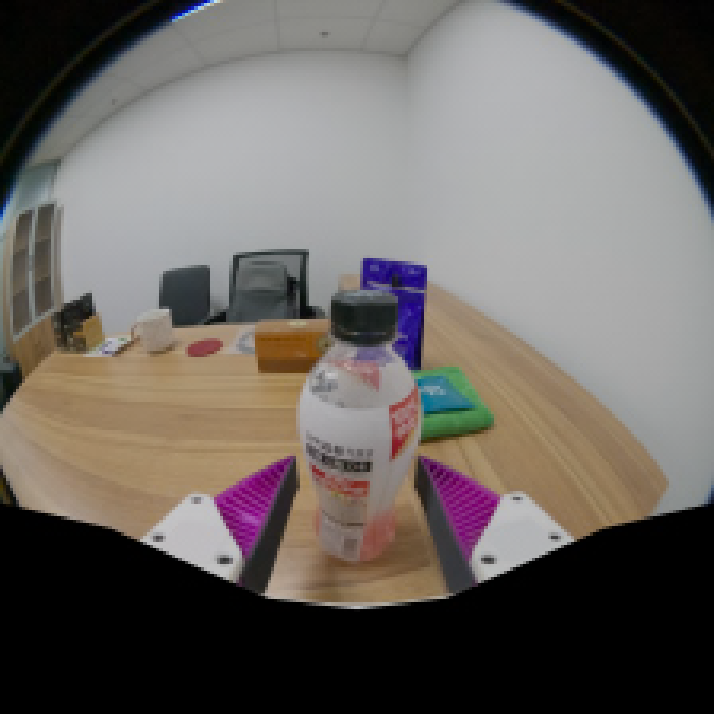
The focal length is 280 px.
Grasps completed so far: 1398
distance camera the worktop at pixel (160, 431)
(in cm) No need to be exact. 31 cm.
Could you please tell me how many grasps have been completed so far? So far, 1398 grasps have been completed.
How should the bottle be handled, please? Grip it gently around the middle and keep it upright so that it doesn't get squashed or tip over.
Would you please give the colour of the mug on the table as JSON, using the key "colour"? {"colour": "white"}
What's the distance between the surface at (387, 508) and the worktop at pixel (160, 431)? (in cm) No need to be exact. 34 cm.
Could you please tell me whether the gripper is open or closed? It is open.
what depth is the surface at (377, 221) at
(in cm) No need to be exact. 166 cm.
